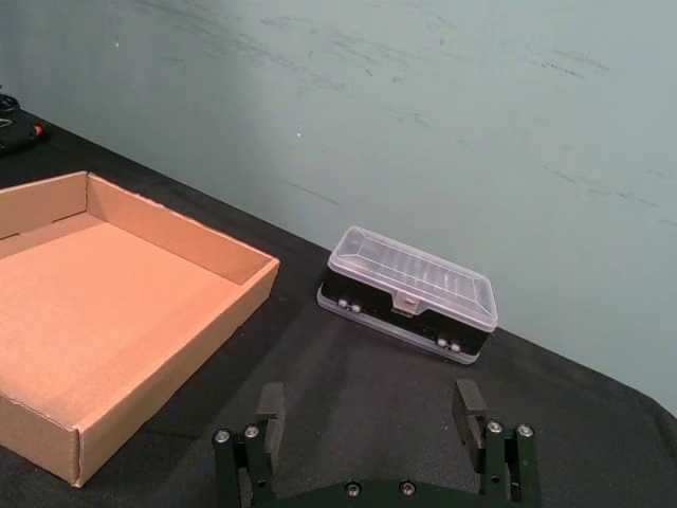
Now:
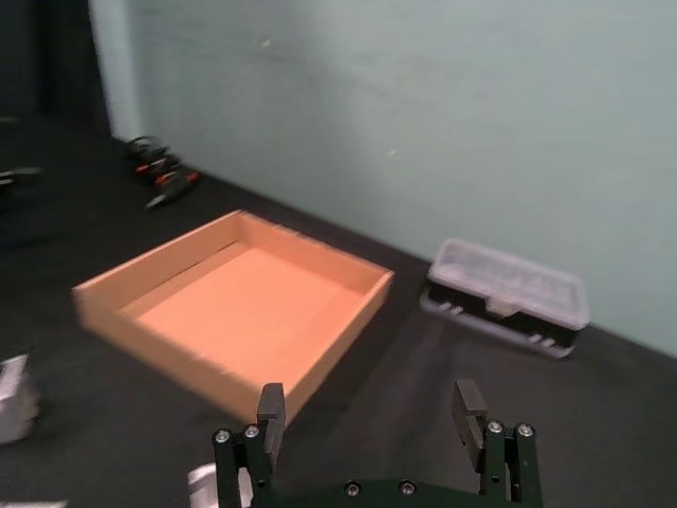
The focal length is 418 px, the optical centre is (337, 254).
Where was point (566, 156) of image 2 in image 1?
[477, 152]
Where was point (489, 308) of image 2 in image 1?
[396, 304]
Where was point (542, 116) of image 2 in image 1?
[456, 108]
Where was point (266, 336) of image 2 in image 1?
[95, 335]
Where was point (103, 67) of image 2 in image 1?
out of view
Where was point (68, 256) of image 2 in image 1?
out of view
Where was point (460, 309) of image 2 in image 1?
[358, 308]
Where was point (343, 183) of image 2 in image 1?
[243, 165]
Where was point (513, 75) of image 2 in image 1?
[430, 61]
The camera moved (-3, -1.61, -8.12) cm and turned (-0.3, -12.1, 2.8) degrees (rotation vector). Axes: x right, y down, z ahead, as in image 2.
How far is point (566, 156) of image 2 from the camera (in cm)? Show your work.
Same point in image 1: (477, 152)
Lens distortion: small
Without the rotation = (477, 152) rotated by (0.3, 12.1, -2.8) degrees = (579, 130)
Disparity in y = 130 − 156 = -26 px
Pixels from centre = 130 − 254 = -124 px
Depth = (focal length × move down − pixels from centre × move ahead) / disparity = (418 × (-1.61) − (-124) × (-8.12)) / (-26) = (-672.98 − 1006.88) / (-26) = -1679.86 / (-26) = 64.6 cm
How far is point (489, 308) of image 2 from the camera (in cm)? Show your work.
Same point in image 1: (396, 304)
Lens distortion: small
Without the rotation = (396, 304) rotated by (0.3, 12.1, -2.8) degrees = (493, 299)
Disparity in y = 299 − 308 = -9 px, too small to triangulate
Depth ≈ 42.5 cm
